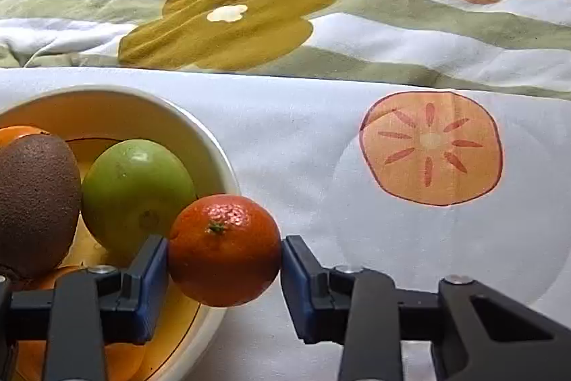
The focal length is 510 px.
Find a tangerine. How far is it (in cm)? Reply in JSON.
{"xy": [222, 241], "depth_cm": 13.0}
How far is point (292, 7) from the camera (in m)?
0.64
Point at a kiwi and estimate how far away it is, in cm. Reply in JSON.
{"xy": [28, 195], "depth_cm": 19.1}
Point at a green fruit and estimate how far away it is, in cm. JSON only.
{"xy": [136, 189], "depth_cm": 20.9}
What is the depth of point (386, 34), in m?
0.57
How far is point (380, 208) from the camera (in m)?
0.24
